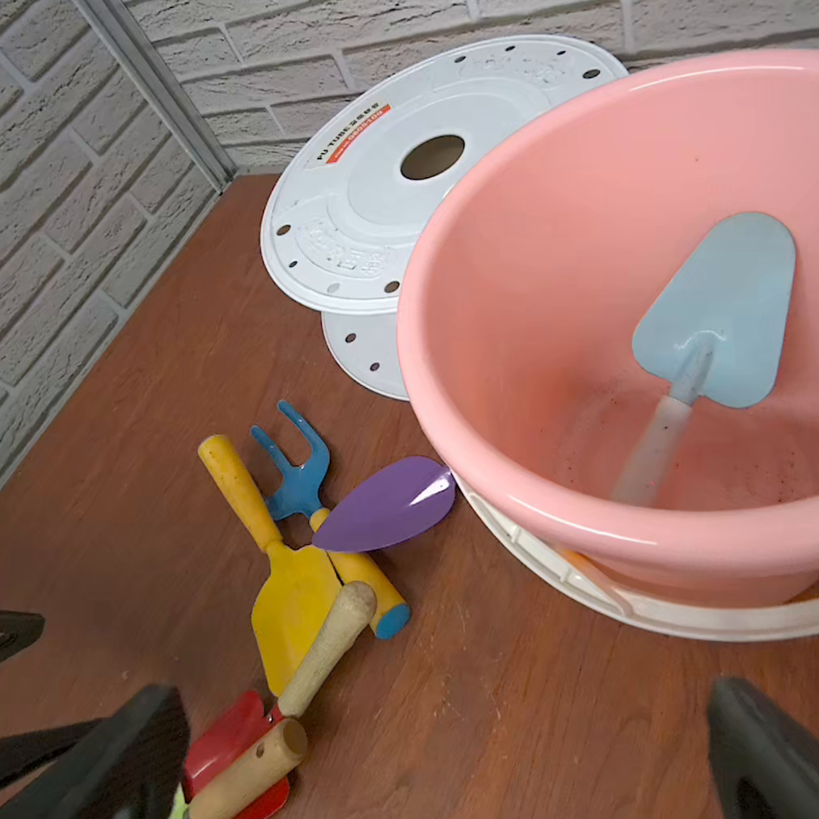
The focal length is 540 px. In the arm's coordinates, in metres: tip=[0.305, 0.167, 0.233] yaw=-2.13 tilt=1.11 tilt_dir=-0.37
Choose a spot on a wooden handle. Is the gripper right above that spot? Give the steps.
Wooden handle: at (272, 757)
Where the gripper would land: (612, 779)
Offset right in the image ≈ -0.173 m
Offset up in the image ≈ 0.009 m
Image right, in the arm's axes = (cos(yaw), sin(yaw)) = (cos(-2.13), sin(-2.13)) = (-0.531, -0.848)
Image up, in the arm's axes = (-sin(yaw), cos(yaw)) = (0.848, -0.531)
Move = offset right · image right + offset up · image up = -0.173 · (-0.531, -0.848) + 0.009 · (0.848, -0.531) = (0.099, 0.142) m
Target = tip + move = (0.305, 0.167) + (0.099, 0.142) = (0.404, 0.309) m
Distance to move = √(0.099² + 0.142²) = 0.173 m
Lined up (within 0.02 m)? 0.173 ≥ 0.02, so no
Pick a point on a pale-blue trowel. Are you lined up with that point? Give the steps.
Pale-blue trowel: at (708, 339)
Where the gripper would land: (612, 779)
Offset right in the image ≈ 0.088 m
Offset up in the image ≈ 0.179 m
Image right, in the arm's axes = (cos(yaw), sin(yaw)) = (cos(-2.13), sin(-2.13)) = (-0.531, -0.848)
Image up, in the arm's axes = (-sin(yaw), cos(yaw)) = (0.848, -0.531)
Move = offset right · image right + offset up · image up = 0.088 · (-0.531, -0.848) + 0.179 · (0.848, -0.531) = (0.105, -0.170) m
Target = tip + move = (0.305, 0.167) + (0.105, -0.170) = (0.410, -0.003) m
Distance to move = √(0.105² + (-0.170)²) = 0.200 m
Lined up (within 0.02 m)? 0.200 ≥ 0.02, so no
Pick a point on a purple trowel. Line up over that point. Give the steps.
Purple trowel: at (401, 501)
Where the gripper would land: (612, 779)
Offset right in the image ≈ -0.120 m
Offset up in the image ≈ 0.156 m
Image right, in the arm's axes = (cos(yaw), sin(yaw)) = (cos(-2.13), sin(-2.13)) = (-0.531, -0.848)
Image up, in the arm's axes = (-sin(yaw), cos(yaw)) = (0.848, -0.531)
Move = offset right · image right + offset up · image up = -0.120 · (-0.531, -0.848) + 0.156 · (0.848, -0.531) = (0.196, 0.019) m
Target = tip + move = (0.305, 0.167) + (0.196, 0.019) = (0.501, 0.186) m
Distance to move = √(0.196² + 0.019²) = 0.197 m
Already lined up (within 0.02 m)? 0.197 ≥ 0.02, so no
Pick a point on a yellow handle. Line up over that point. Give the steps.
Yellow handle: at (217, 454)
Where the gripper would land: (612, 779)
Offset right in the image ≈ -0.260 m
Offset up in the image ≈ 0.198 m
Image right, in the arm's axes = (cos(yaw), sin(yaw)) = (cos(-2.13), sin(-2.13)) = (-0.531, -0.848)
Image up, in the arm's axes = (-sin(yaw), cos(yaw)) = (0.848, -0.531)
Move = offset right · image right + offset up · image up = -0.260 · (-0.531, -0.848) + 0.198 · (0.848, -0.531) = (0.306, 0.115) m
Target = tip + move = (0.305, 0.167) + (0.306, 0.115) = (0.611, 0.282) m
Distance to move = √(0.306² + 0.115²) = 0.327 m
Already lined up (within 0.02 m)? 0.327 ≥ 0.02, so no
